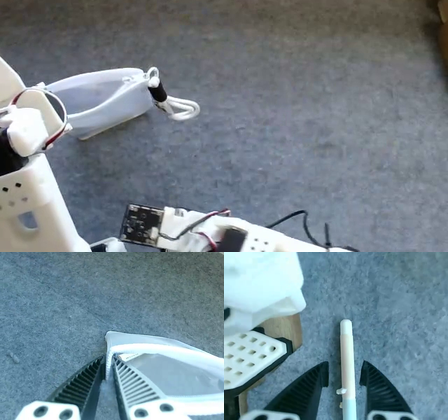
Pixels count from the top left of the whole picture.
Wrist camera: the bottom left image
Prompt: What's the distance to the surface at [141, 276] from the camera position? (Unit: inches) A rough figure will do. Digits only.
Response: 14

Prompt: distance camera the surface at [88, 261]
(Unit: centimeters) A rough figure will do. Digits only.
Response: 36

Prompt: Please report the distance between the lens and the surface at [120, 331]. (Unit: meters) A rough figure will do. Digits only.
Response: 0.32

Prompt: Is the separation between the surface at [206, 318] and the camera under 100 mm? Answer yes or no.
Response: no

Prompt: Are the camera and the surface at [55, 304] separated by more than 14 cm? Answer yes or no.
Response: yes

